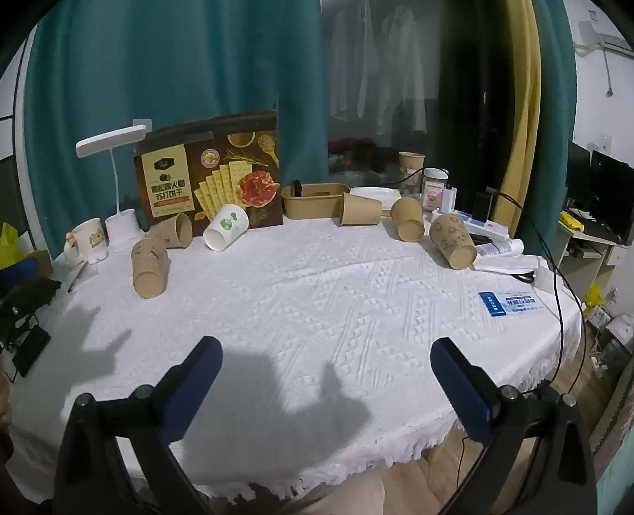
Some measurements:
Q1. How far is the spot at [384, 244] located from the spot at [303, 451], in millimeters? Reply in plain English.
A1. The Euclidean distance from the spot at [384, 244] to the spot at [303, 451] measures 396 millimeters.

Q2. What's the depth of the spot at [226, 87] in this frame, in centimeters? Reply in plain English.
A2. In camera coordinates, the spot at [226, 87] has a depth of 50.9 centimeters.

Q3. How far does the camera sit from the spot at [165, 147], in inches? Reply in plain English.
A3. The estimated depth of the spot at [165, 147] from the camera is 17.1 inches.

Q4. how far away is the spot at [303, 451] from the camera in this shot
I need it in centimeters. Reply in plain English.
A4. The distance between the lens and the spot at [303, 451] is 16.8 centimeters.

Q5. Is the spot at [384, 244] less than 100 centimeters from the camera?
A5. Yes.

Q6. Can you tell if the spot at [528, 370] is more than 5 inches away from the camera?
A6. Yes.

